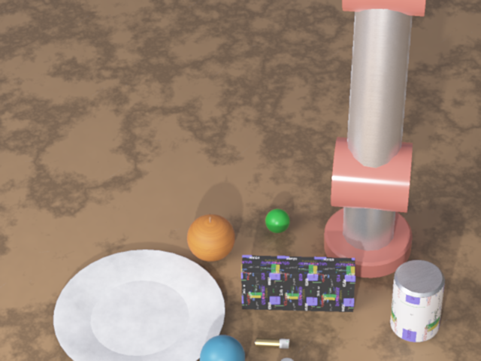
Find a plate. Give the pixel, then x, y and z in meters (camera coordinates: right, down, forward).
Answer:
[139,309], at (-0.157, 0.200, 2.118)

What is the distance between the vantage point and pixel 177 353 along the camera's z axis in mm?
2045

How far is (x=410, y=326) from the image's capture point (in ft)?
6.687

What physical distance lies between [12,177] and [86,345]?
1.358 ft

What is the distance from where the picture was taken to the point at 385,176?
80.45 inches

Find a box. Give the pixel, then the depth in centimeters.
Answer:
(297, 283), 207.1 centimeters

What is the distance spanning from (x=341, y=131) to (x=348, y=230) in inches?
12.25

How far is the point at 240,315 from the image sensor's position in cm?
211.1

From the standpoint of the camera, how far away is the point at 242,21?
2.650 meters

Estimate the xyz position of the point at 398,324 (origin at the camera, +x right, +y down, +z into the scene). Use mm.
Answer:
(237, 216, 2052)

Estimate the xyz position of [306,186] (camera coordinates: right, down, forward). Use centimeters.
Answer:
(11.1, 1.0, 231.5)

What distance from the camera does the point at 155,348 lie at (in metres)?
2.062

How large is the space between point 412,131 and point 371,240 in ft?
1.111

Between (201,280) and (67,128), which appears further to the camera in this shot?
(67,128)

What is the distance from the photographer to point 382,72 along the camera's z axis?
6.463 feet

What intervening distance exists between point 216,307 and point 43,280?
11.28 inches

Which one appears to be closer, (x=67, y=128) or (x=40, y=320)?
(x=40, y=320)

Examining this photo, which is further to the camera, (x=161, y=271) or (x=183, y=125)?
(x=183, y=125)

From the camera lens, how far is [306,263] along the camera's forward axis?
2073 mm
